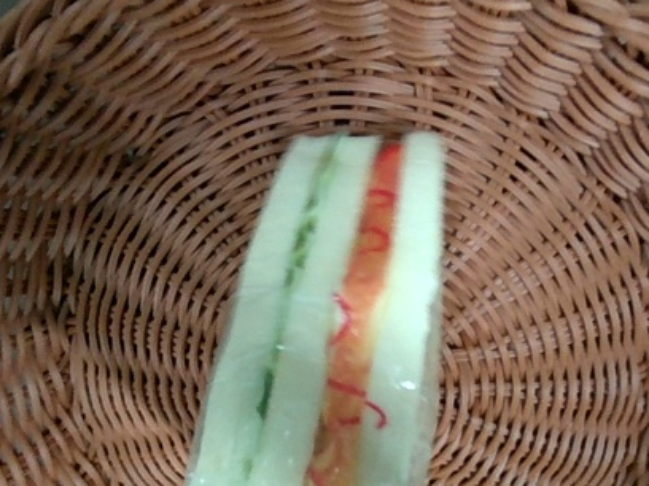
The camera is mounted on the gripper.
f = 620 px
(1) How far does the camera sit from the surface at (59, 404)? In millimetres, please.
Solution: 239 millimetres
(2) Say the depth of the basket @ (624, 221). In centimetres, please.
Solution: 20 centimetres
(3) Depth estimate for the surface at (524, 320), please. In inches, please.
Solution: 8 inches
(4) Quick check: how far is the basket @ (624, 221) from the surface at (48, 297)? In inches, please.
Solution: 8 inches
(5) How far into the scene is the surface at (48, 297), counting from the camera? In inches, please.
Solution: 9 inches
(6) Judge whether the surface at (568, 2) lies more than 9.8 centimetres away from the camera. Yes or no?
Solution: Yes
